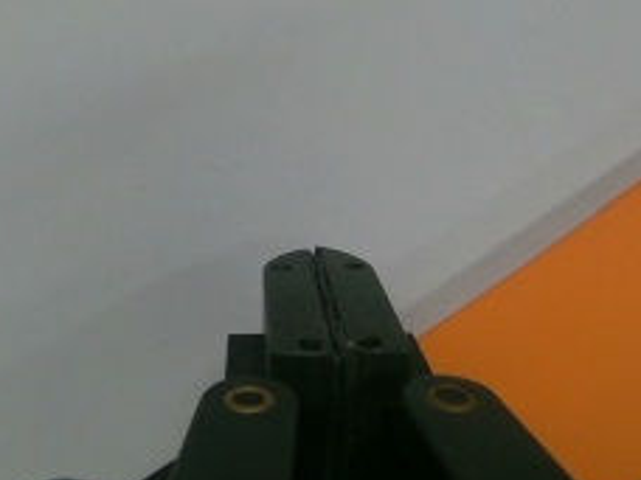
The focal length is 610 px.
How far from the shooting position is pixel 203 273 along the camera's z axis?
124mm

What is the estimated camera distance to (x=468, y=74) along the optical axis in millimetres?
156

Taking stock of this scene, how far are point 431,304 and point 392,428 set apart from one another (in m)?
0.041

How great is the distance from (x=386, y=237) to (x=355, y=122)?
0.031 metres

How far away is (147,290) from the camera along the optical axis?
0.121 m

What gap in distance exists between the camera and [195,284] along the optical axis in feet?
0.403

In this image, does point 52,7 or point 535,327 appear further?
point 52,7

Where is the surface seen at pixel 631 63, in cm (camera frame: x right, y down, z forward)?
(7.6, -4.3, 16.2)

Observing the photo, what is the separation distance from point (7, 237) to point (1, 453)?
0.045 m

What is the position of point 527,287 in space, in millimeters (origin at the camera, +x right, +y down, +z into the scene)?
(36, 8, 111)

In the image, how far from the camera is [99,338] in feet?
0.378

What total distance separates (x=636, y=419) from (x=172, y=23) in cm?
13.3

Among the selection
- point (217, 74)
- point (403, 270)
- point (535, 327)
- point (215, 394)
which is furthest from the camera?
point (217, 74)

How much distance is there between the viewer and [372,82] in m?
0.152

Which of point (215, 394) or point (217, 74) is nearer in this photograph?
point (215, 394)

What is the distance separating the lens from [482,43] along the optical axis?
0.528 ft

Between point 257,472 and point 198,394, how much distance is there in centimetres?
5.8

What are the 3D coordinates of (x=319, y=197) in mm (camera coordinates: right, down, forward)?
(-1, -9, 135)

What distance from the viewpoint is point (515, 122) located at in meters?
0.150

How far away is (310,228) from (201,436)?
7.4 centimetres

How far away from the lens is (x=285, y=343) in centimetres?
7.7

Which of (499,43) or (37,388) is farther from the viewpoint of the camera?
(499,43)

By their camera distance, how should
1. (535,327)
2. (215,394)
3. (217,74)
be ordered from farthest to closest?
(217,74) → (535,327) → (215,394)
